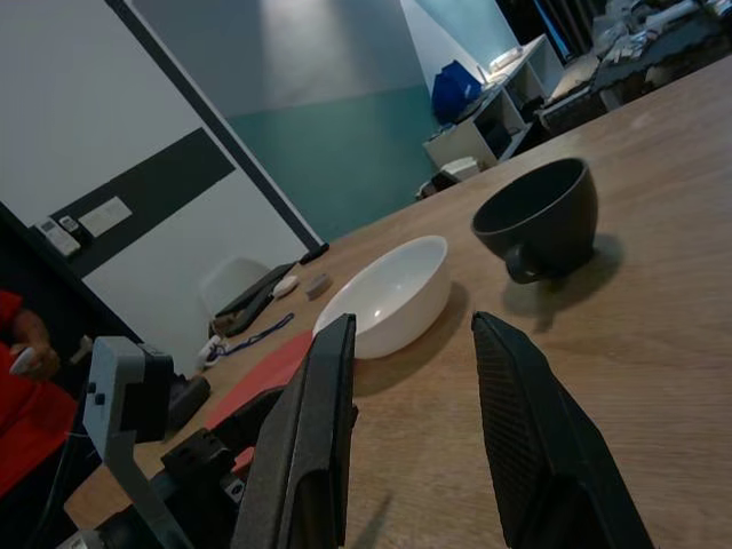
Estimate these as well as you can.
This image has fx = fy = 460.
Could you check which is nearer to the camera, the surface at (134, 484) or the surface at (678, 122)? Use a full sentence. Of the surface at (134, 484) and the surface at (678, 122), the one in front from the camera's view is the surface at (134, 484).
Now find how far the surface at (623, 16) is from the surface at (394, 442). [mm] No need to be exact. Use a full sentence. distance from the surface at (394, 442) to the surface at (623, 16) is roughly 2185 millimetres
what is distance of the surface at (301, 482) to the camera
[mm] No need to be exact. Use a full sentence. The z-distance from the camera to the surface at (301, 482) is 64 millimetres.
What is the true 3D distance from the surface at (134, 484) to the surface at (678, 122) in mm? No need to be exact. Use a full sentence. The real-world distance between the surface at (134, 484) and the surface at (678, 122) is approximately 487 millimetres.
What's the depth of the surface at (645, 57) in this frame in mm? No need to be exact. Use a full sentence. Looking through the camera, the surface at (645, 57) is about 1630 millimetres away.
